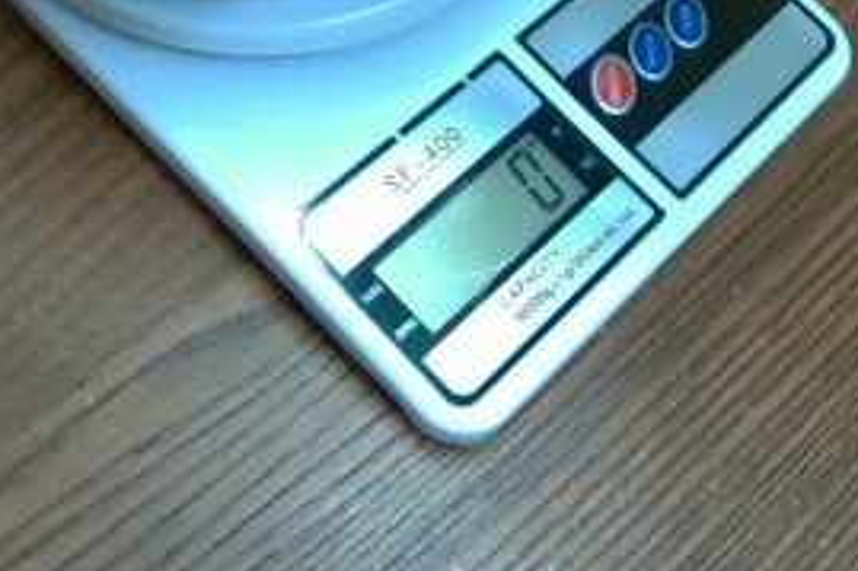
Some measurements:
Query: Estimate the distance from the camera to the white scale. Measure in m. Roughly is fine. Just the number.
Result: 0.24
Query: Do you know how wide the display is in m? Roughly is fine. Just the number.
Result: 0.02
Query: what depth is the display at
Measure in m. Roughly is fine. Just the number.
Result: 0.23
